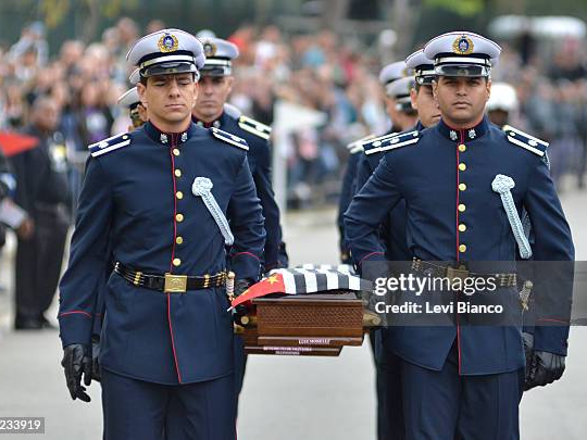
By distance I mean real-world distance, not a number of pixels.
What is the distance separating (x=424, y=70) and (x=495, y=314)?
2170 millimetres

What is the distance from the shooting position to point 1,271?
34.8m

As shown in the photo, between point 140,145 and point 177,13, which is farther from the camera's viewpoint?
point 177,13

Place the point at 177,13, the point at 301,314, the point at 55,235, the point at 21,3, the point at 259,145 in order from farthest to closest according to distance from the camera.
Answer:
the point at 177,13
the point at 21,3
the point at 55,235
the point at 259,145
the point at 301,314

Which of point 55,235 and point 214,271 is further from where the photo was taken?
point 55,235

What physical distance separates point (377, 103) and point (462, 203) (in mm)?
41179

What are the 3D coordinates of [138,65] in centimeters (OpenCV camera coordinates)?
(-63, -62, 1331)

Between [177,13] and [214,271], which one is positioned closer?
[214,271]

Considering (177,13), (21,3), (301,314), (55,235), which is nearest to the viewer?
(301,314)

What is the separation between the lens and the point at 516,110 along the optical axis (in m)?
58.9

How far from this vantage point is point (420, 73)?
598 inches

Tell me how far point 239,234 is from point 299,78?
119 ft

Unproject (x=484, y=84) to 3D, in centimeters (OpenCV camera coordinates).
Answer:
(77, -55, 1334)

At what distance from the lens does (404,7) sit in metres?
70.3

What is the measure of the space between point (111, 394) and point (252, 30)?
41236mm

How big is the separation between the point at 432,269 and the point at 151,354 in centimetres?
123

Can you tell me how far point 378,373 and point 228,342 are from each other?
8.99 ft

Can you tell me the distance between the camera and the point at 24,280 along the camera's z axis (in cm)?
2774

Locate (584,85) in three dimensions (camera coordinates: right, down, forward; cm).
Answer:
(654, -303, 7411)

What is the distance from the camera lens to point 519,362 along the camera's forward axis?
13216mm

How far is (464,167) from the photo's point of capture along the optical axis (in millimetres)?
13326

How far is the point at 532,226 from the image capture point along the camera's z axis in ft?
43.9

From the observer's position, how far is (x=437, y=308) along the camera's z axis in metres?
13.3
